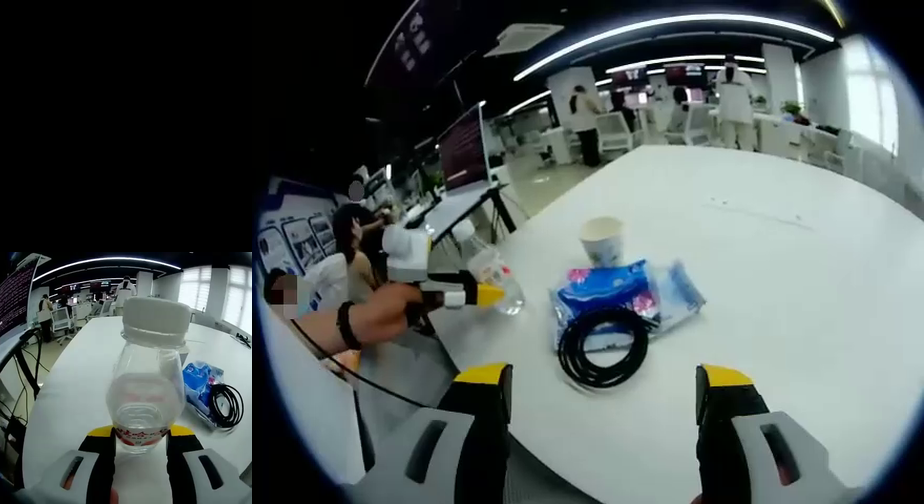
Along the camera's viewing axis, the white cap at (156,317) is 0.04 m out.
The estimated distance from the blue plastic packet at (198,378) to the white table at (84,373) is 0.29 m.
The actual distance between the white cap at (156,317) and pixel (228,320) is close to 3.28 m.
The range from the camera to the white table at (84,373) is 0.29 m.
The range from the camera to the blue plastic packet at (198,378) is 0.22 m.
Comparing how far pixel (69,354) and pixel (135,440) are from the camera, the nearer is pixel (135,440).
